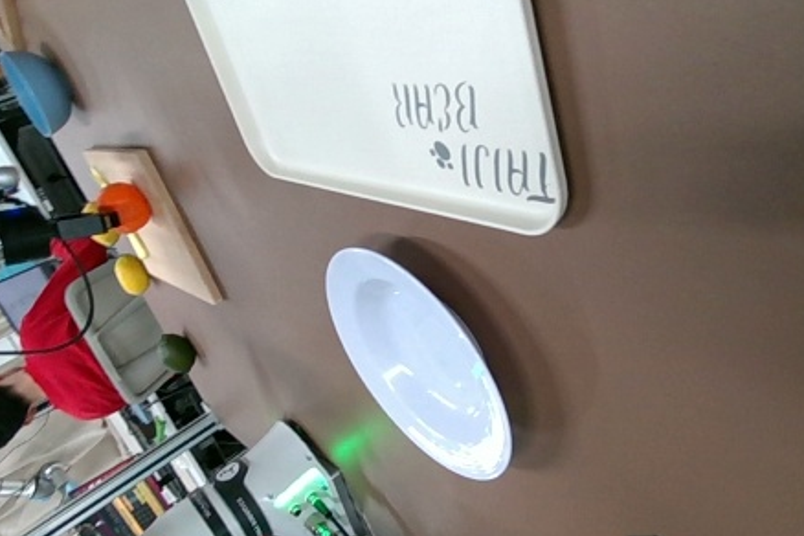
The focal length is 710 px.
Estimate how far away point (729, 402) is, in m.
0.375
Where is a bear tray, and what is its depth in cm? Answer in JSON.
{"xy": [349, 13], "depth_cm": 44.5}
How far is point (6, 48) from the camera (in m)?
1.177
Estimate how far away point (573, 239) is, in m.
0.402
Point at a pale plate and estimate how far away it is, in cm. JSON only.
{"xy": [421, 364], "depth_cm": 61.5}
